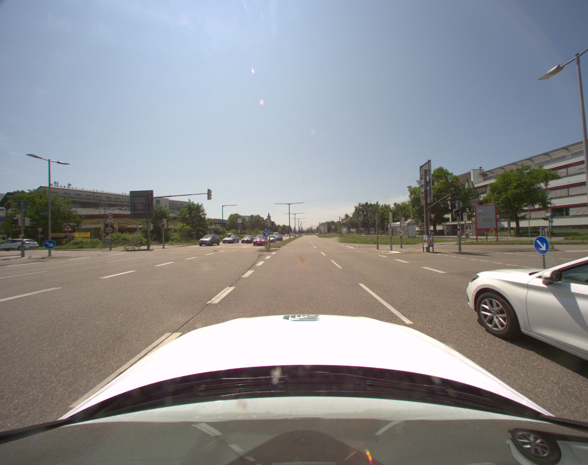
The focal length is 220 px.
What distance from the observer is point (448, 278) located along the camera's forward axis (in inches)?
284

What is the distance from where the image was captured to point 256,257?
48.7ft

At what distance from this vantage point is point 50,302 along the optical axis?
16.9 feet

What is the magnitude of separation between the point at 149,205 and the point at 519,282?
29547 millimetres

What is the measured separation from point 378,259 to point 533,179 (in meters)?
33.6

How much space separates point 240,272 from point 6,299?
6.02 metres

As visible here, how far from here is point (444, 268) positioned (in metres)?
9.34

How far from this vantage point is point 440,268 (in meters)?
9.36

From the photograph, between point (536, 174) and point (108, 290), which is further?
point (536, 174)

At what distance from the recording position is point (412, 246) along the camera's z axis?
22118 millimetres

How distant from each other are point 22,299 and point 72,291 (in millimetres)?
858

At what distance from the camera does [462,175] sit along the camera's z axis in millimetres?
56797

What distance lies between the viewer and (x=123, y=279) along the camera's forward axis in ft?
26.0

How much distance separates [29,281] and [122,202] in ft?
289

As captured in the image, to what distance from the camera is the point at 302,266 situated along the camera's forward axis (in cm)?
1007

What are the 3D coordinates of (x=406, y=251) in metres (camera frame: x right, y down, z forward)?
(8.46, 1.56, 17.22)

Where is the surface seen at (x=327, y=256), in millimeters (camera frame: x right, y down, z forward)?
(1940, 1647, 14351)

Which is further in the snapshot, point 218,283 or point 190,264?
point 190,264

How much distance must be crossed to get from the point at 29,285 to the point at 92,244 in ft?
106

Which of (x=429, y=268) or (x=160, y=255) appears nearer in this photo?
(x=429, y=268)

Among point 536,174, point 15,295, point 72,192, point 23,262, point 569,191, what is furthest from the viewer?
point 72,192

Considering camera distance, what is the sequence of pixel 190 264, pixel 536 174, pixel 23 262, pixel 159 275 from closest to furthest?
pixel 159 275 < pixel 190 264 < pixel 23 262 < pixel 536 174

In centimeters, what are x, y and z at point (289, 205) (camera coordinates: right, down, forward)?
(-217, -626, 5383)
